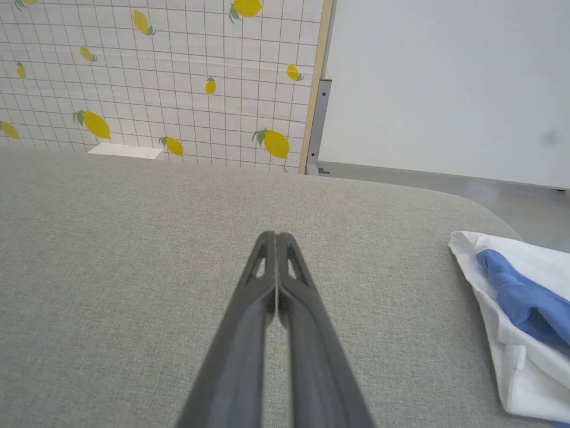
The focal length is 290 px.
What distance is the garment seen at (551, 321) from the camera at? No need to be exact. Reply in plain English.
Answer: Somewhere near 0.22 m.
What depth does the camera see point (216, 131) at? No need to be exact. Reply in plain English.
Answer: 0.91 m.
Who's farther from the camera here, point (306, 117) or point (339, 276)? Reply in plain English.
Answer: Point (306, 117), by depth.
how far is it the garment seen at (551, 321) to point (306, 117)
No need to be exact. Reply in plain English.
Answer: ~0.76 m
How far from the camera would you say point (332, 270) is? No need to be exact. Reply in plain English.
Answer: I'd estimate 0.28 m.
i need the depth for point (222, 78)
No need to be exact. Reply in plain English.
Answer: It's about 0.81 m away.
